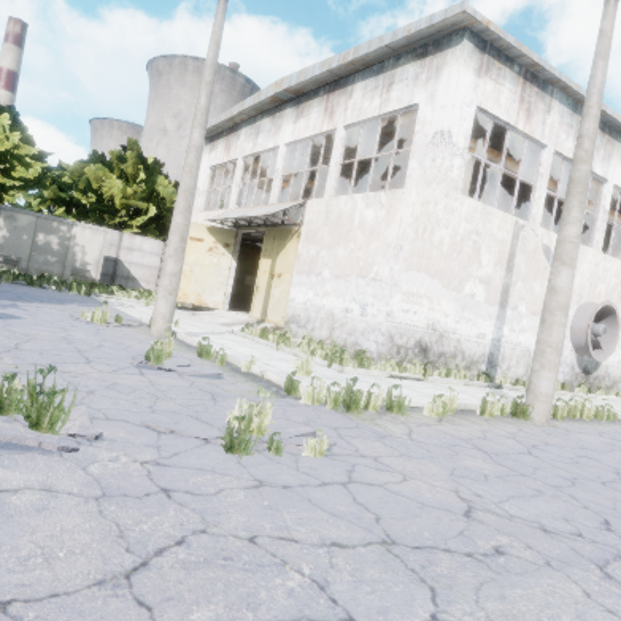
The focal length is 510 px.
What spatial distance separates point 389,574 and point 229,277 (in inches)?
856

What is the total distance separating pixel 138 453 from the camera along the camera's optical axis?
13.7 ft

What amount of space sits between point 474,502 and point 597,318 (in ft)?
59.2

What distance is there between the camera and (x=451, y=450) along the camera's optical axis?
650 centimetres

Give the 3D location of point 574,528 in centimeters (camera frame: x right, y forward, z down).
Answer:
(224, 452, 185)

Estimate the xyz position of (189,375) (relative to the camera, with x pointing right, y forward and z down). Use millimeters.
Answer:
(-1928, 8018, 1016)

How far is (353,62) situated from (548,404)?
1318 centimetres

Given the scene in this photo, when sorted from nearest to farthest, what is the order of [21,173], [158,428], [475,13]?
[158,428] → [475,13] → [21,173]

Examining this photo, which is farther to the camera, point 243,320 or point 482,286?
point 243,320

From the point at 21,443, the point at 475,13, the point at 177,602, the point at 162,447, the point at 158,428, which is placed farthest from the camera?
the point at 475,13

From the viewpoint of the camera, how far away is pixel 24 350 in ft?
24.4

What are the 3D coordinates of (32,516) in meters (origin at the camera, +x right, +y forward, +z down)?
(-1.57, 2.84, 1.16)

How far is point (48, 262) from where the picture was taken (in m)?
26.0

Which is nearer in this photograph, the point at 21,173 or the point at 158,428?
the point at 158,428

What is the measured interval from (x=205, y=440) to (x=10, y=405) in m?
1.76

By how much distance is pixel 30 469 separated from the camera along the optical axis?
3448mm

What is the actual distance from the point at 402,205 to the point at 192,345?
24.8 ft

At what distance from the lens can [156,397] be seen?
242 inches

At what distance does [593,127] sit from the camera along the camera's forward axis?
10.2 meters

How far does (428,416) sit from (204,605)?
6.59m

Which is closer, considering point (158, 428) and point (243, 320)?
point (158, 428)

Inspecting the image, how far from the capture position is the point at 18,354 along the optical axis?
7.03 m

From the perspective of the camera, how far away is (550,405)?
33.4ft
